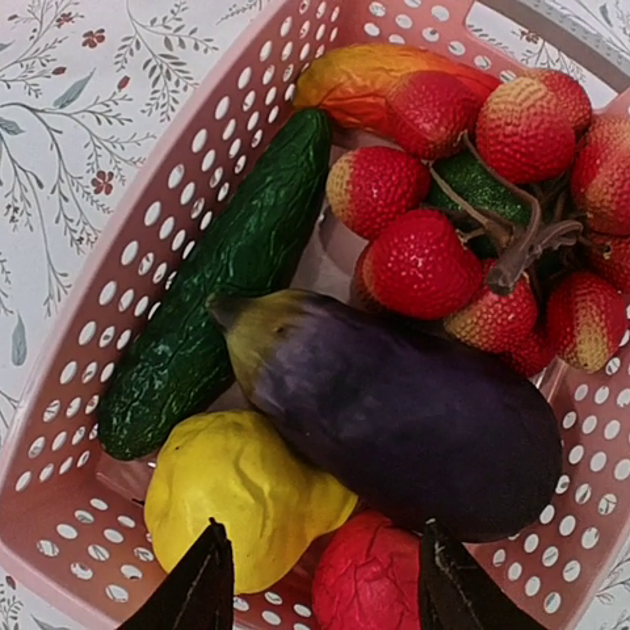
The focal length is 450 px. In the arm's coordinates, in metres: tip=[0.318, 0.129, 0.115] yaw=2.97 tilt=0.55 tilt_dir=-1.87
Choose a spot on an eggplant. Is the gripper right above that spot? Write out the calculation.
Eggplant: at (414, 416)
Spot straight below the gripper: (310, 474)
Offset right in the picture ~ 0.032 m
Offset up in the picture ~ 0.023 m
Picture right, in the arm's axes = (cos(yaw), sin(yaw)) = (cos(2.97), sin(2.97)) = (-0.985, 0.171)
Picture up, in the arm's axes = (-sin(yaw), cos(yaw)) = (-0.171, -0.985)
Move = offset right * picture right + offset up * picture up = 0.032 * (-0.985, 0.171) + 0.023 * (-0.171, -0.985) = (-0.035, -0.017) m
Target = tip + move = (0.318, 0.129) + (-0.035, -0.017) = (0.283, 0.112) m
Length of the move = sqrt((-0.035)**2 + (-0.017)**2) = 0.039 m
Lined up (within 0.02 m)? 0.039 >= 0.02, so no
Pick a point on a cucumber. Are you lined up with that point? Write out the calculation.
Cucumber: at (175, 370)
Spot straight below the gripper: (310, 474)
Offset right in the picture ~ -0.049 m
Offset up in the picture ~ 0.038 m
Picture right, in the arm's axes = (cos(yaw), sin(yaw)) = (cos(2.97), sin(2.97)) = (-0.985, 0.171)
Picture up, in the arm's axes = (-sin(yaw), cos(yaw)) = (-0.171, -0.985)
Move = offset right * picture right + offset up * picture up = -0.049 * (-0.985, 0.171) + 0.038 * (-0.171, -0.985) = (0.042, -0.046) m
Target = tip + move = (0.318, 0.129) + (0.042, -0.046) = (0.360, 0.083) m
Length of the move = sqrt(0.042**2 + (-0.046)**2) = 0.062 m
Lined up (within 0.02 m)? 0.062 >= 0.02, so no
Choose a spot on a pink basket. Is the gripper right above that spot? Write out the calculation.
Pink basket: at (63, 524)
Spot straight below the gripper: (310, 474)
Offset right in the picture ~ -0.098 m
Offset up in the picture ~ -0.023 m
Picture right, in the arm's axes = (cos(yaw), sin(yaw)) = (cos(2.97), sin(2.97)) = (-0.985, 0.171)
Picture up, in the arm's axes = (-sin(yaw), cos(yaw)) = (-0.171, -0.985)
Move = offset right * picture right + offset up * picture up = -0.098 * (-0.985, 0.171) + (-0.023) * (-0.171, -0.985) = (0.100, 0.006) m
Target = tip + move = (0.318, 0.129) + (0.100, 0.006) = (0.418, 0.135) m
Length of the move = sqrt(0.100**2 + 0.006**2) = 0.100 m
Lined up (within 0.02 m)? 0.100 >= 0.02, so no
